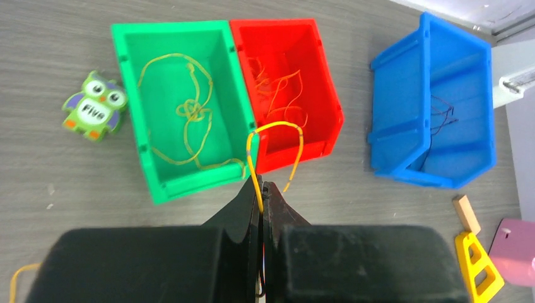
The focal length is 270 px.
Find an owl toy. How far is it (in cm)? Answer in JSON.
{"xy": [95, 105], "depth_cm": 29.8}
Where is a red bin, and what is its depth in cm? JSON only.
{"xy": [279, 47], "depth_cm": 38.7}
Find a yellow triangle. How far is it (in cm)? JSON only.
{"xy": [474, 264], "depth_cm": 49.5}
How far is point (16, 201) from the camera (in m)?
0.275
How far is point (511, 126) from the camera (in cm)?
63.7
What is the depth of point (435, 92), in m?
0.508
